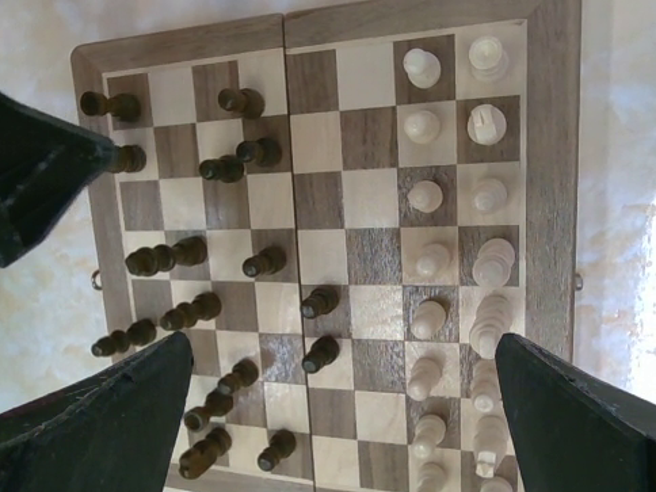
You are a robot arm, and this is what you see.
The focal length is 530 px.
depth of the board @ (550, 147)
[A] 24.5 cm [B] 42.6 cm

A

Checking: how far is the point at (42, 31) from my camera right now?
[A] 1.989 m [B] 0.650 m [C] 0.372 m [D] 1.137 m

C

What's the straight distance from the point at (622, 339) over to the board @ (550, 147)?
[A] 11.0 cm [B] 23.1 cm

A

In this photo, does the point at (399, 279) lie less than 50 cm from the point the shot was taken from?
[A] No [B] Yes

B

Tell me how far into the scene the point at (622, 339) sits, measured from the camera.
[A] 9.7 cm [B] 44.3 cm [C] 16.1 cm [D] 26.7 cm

D

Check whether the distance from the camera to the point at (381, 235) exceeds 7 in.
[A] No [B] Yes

B

